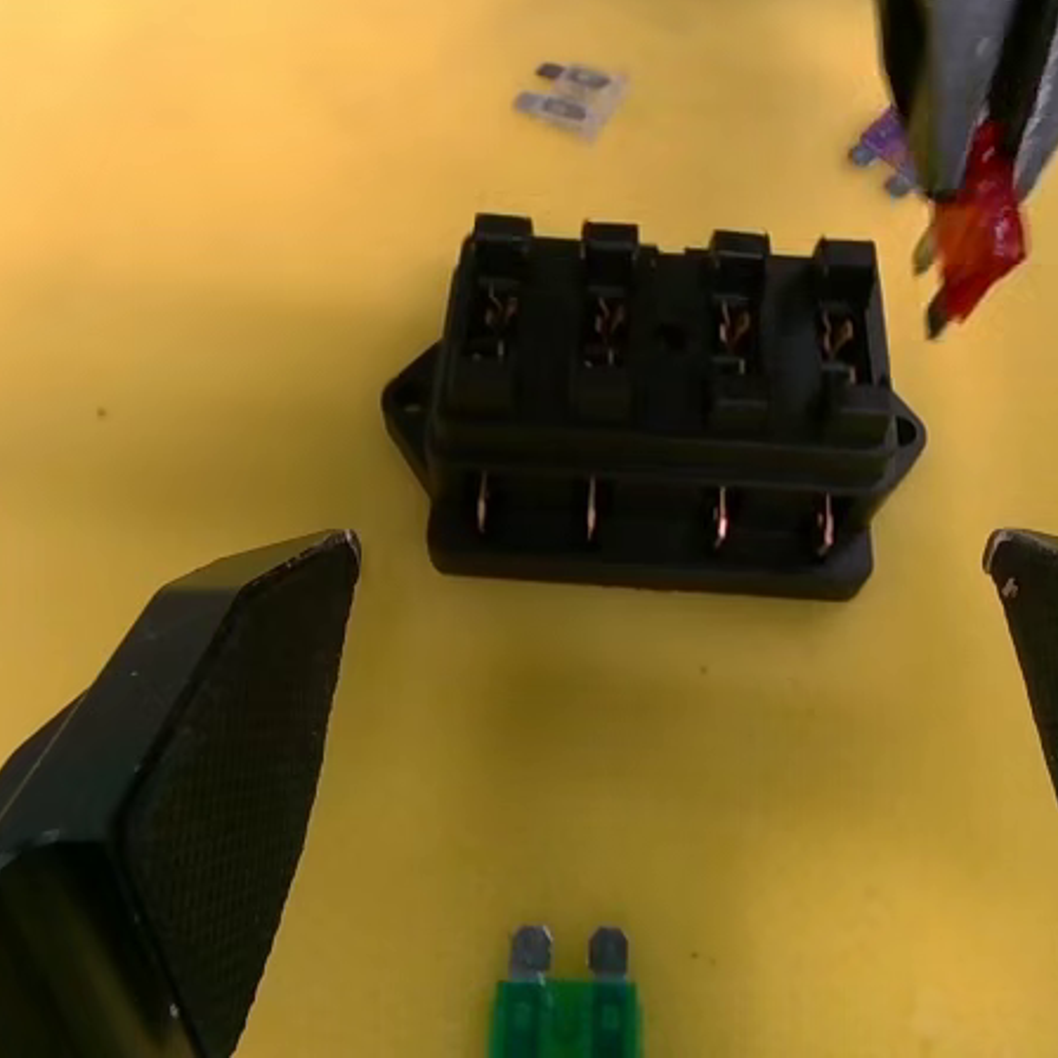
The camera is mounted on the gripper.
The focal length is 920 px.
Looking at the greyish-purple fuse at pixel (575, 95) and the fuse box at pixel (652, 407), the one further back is the greyish-purple fuse.
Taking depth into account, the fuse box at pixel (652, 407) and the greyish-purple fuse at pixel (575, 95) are 9.1 cm apart.
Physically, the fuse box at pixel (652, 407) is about 8.4 cm in length.
